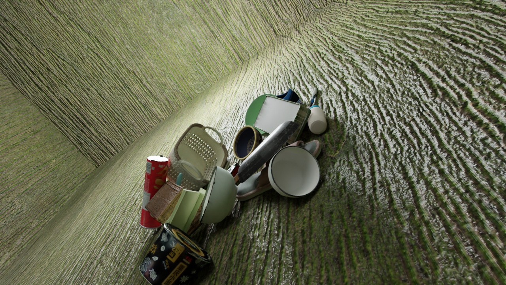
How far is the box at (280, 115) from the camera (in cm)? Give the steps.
Opposite edges: (260, 107), (303, 127)
Real span across the view ≈ 14.1 cm
Span in pixels = √((303 - 260)² + (127 - 107)²) = 47 px
Focal length ≈ 360 px
Depth = focal length · real span / span in pixels = 360 · 14.1 / 47 = 108.0 cm
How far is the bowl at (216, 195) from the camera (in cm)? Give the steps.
Opposite edges: (220, 166), (205, 223)
Real span across the view ≈ 15.4 cm
Span in pixels = √((220 - 205)² + (223 - 166)²) = 59 px
Depth = focal length · real span / span in pixels = 360 · 15.4 / 59 = 94.0 cm
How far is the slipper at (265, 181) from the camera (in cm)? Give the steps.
Opposite edges: (237, 186), (319, 180)
Real span across the view ≈ 21.5 cm
Span in pixels = √((319 - 237)² + (186 - 180)²) = 82 px
Depth = focal length · real span / span in pixels = 360 · 21.5 / 82 = 94.4 cm
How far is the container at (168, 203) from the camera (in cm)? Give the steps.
Opposite edges: (156, 192), (197, 228)
Real span across the view ≈ 16.2 cm
Span in pixels = √((197 - 156)² + (228 - 192)²) = 55 px
Depth = focal length · real span / span in pixels = 360 · 16.2 / 55 = 106.0 cm
